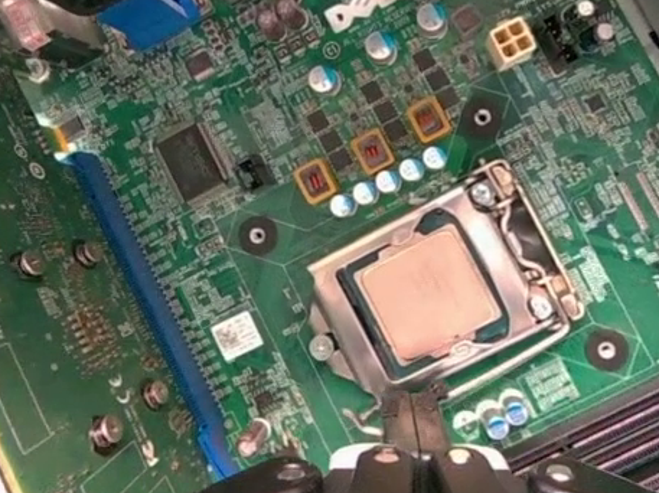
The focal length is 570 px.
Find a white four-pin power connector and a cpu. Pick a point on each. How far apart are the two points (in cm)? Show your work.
White four-pin power connector: at (511, 45), depth: about 15.5 cm
Cpu: at (424, 303), depth: about 16.0 cm
Difference across the image: about 7.5 cm
Depth difference = 16.0 - 15.5 = 0.5 cm
Distance = sqrt(difference across the image^2 + depth difference^2) = sqrt(7.5^2 + 0.5^2) = 7.5 cm
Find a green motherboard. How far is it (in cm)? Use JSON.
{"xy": [42, 303], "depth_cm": 12.7}
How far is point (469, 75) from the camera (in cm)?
16.6
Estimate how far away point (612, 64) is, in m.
0.163
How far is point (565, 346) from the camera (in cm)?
16.3
